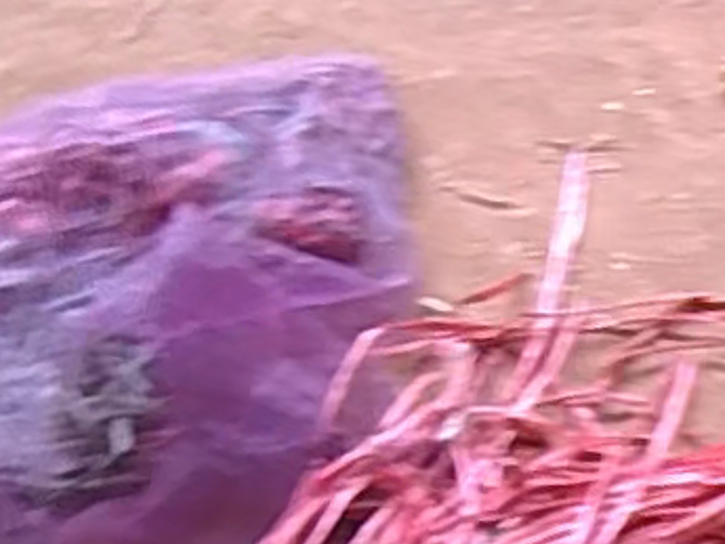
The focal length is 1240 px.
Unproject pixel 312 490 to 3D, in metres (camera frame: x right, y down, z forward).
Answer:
(-0.037, 0.162, 0.914)

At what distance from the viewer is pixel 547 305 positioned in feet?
3.71

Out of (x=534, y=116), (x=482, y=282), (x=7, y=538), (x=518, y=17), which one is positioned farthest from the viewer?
(x=518, y=17)

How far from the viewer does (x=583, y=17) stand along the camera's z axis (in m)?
1.46

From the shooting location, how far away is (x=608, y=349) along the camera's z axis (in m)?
1.09

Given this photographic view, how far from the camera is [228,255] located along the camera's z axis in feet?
3.44

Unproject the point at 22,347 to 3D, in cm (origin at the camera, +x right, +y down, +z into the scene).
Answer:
(-28.9, 6.5, 107.1)

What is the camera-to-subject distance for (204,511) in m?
0.98

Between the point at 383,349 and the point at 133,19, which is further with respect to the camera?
the point at 133,19

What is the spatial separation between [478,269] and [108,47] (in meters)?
0.58

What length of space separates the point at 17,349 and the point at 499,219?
0.47m

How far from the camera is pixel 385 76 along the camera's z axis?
135.4cm

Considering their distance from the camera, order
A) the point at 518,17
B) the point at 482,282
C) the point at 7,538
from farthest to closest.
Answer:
1. the point at 518,17
2. the point at 482,282
3. the point at 7,538

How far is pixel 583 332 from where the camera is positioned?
110.3 centimetres

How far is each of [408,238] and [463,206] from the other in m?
0.07

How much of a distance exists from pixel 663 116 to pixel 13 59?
2.490 feet

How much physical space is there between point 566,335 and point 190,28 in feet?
2.16

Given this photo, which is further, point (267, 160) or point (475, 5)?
point (475, 5)

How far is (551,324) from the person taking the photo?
1.11 m

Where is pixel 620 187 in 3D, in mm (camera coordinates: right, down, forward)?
(262, -85, 1245)

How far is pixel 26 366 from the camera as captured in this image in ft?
3.44

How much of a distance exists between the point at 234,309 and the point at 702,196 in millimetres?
482
